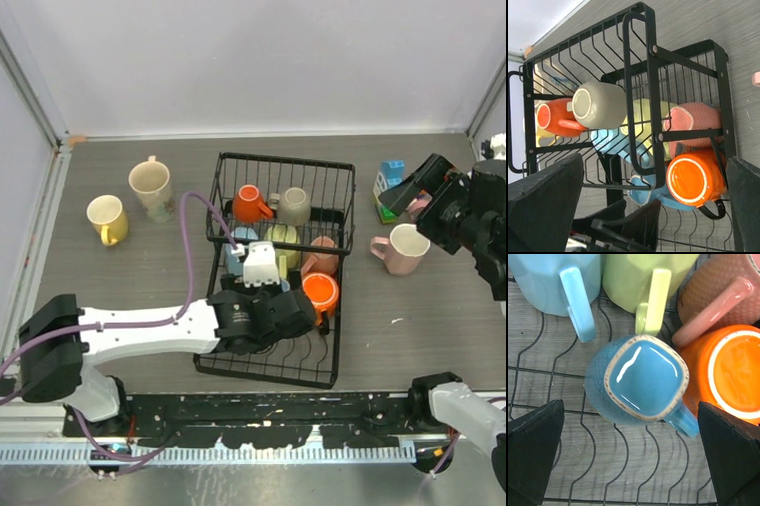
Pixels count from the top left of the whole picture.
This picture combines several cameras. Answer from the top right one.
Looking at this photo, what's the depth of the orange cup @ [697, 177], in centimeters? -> 36.5
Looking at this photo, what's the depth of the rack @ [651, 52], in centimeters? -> 26.1
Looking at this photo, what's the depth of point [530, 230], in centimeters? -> 9.0
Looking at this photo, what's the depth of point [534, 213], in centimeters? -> 9.3
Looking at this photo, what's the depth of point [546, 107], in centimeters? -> 37.6
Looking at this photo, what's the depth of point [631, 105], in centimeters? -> 23.9
